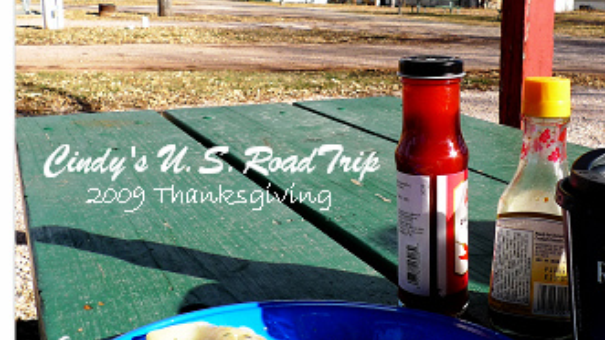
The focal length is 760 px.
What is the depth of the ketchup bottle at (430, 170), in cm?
81.3
